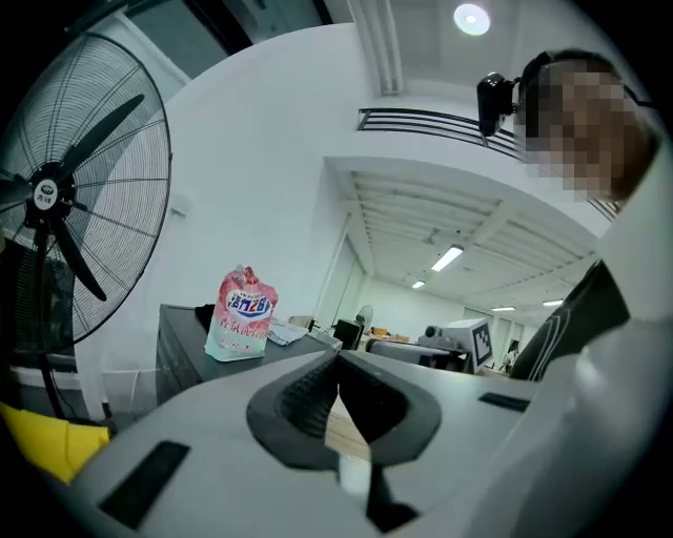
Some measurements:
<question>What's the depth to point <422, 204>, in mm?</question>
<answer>Looking through the camera, point <422, 204> is about 1948 millimetres away.</answer>
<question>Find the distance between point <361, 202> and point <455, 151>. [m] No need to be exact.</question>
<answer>Point <361, 202> and point <455, 151> are 1.49 metres apart.</answer>
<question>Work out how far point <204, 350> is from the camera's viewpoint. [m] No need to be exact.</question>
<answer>The depth of point <204, 350> is 0.32 metres.</answer>
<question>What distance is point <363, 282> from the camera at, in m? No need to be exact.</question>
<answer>Seen from the camera, point <363, 282> lies at a depth of 5.10 metres.</answer>
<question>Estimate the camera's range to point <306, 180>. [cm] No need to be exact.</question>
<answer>Seen from the camera, point <306, 180> lies at a depth of 138 centimetres.</answer>
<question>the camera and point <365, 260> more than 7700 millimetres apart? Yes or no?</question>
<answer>No</answer>
